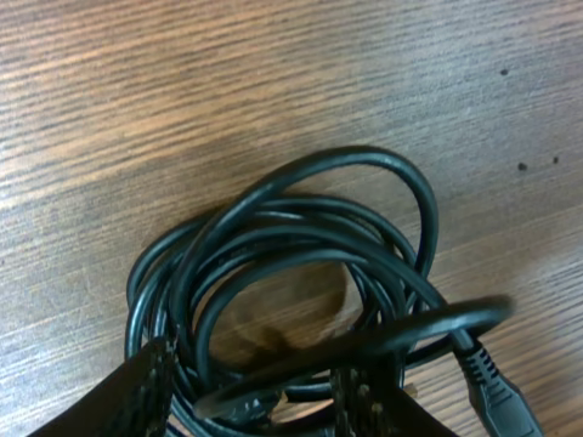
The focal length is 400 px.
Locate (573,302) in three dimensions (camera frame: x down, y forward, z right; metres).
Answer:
(0.049, 0.240, 0.163)

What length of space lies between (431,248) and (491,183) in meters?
0.047

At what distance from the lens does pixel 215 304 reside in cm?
13.7

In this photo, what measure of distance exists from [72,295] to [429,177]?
0.157 meters

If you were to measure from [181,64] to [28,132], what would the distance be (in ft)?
0.184

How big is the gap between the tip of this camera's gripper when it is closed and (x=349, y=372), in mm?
24

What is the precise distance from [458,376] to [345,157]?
0.152 metres

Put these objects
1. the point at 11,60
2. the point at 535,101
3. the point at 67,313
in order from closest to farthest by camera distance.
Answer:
the point at 11,60 → the point at 67,313 → the point at 535,101

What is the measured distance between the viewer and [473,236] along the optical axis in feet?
0.654

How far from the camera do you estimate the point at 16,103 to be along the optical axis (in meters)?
0.120

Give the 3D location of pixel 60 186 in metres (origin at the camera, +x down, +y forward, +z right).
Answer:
(-0.011, 0.131, -0.081)

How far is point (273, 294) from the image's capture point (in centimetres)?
17.3

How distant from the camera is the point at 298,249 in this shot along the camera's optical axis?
0.141 meters

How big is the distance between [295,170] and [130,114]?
63mm

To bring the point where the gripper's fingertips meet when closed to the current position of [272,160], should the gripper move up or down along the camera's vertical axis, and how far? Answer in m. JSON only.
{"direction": "up", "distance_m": 0.057}

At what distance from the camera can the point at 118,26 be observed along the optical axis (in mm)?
123

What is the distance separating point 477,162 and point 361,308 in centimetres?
8.6

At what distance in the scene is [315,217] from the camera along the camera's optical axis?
0.151 m

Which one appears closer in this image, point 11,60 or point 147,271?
point 11,60

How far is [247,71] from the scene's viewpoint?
141 mm

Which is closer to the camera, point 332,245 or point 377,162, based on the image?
point 332,245

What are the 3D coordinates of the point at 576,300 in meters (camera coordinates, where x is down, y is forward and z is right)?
(0.048, 0.240, 0.164)

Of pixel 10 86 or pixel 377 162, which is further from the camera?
pixel 377 162

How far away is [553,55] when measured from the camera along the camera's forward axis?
0.182 metres

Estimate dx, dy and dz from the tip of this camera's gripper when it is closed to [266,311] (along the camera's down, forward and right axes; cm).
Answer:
(0.7, 8.0, -0.2)

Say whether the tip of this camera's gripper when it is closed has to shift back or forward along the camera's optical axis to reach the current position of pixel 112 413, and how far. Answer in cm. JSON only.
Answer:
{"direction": "back", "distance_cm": 3.8}

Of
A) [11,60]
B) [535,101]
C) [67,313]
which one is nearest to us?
[11,60]
